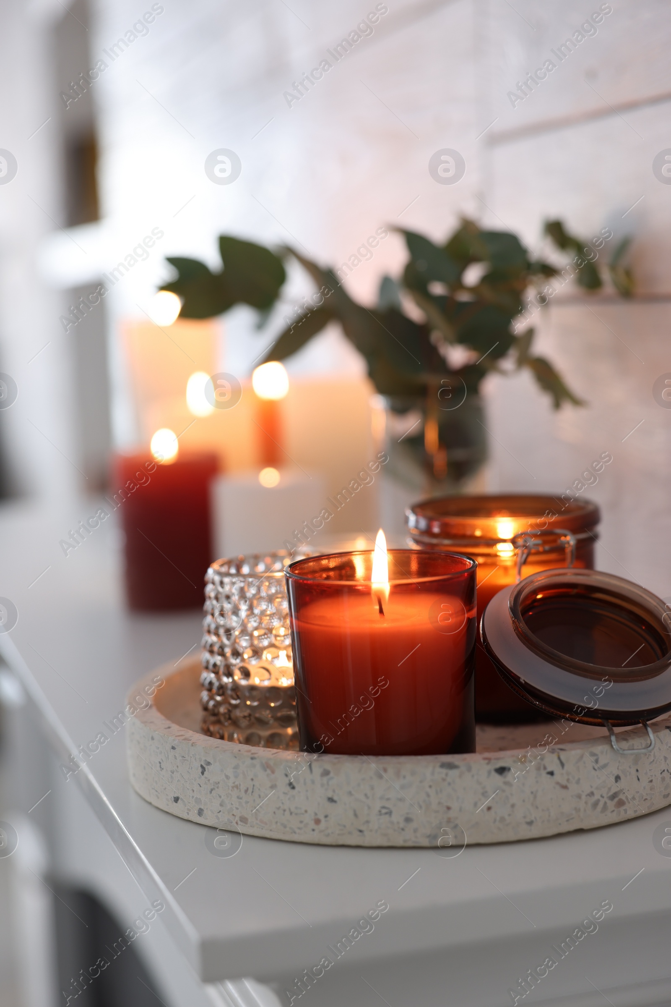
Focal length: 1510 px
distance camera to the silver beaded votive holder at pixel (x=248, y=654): 68 cm
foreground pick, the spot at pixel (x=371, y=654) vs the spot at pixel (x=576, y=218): the spot at pixel (x=371, y=654)
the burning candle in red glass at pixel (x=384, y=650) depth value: 60 cm
